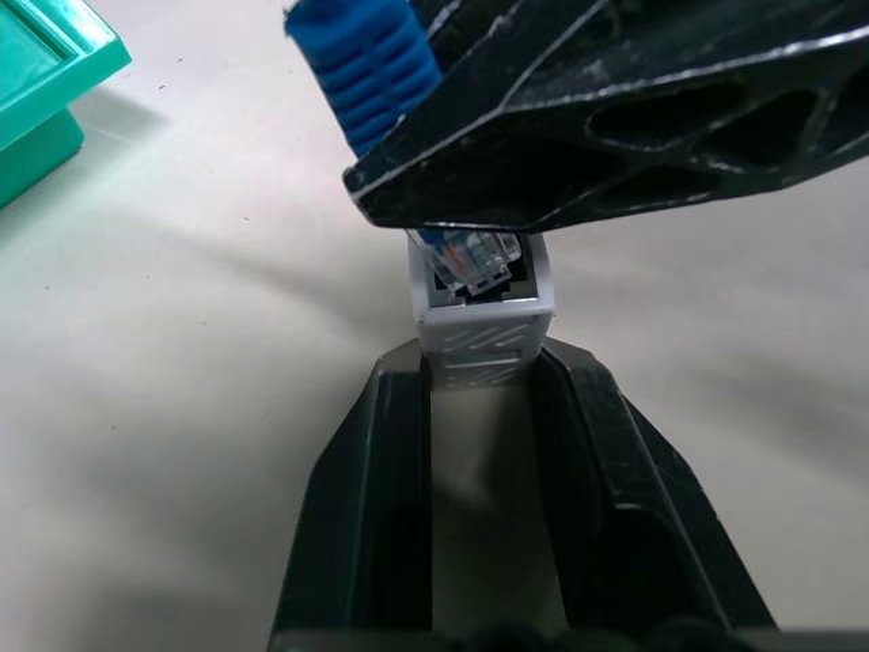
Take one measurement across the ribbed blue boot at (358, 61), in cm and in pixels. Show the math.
Physical size ≈ 1.2 cm
Edge pixels: (319, 84), (421, 27)
Apparent size = sqrt((421 - 319)^2 + (84 - 27)^2) = 117 px
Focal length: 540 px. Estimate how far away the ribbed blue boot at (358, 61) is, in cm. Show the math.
Distance from the camera = focal length * physical size / apparent size = 540 * 1.2 / 117 = 5.5 cm
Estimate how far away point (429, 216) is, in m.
0.064
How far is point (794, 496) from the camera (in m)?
0.089
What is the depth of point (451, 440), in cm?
9.7
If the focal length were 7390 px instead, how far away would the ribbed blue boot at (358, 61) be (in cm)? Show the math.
Distance from the camera = focal length * physical size / apparent size = 7390 * 1.2 / 117 = 75.8 cm
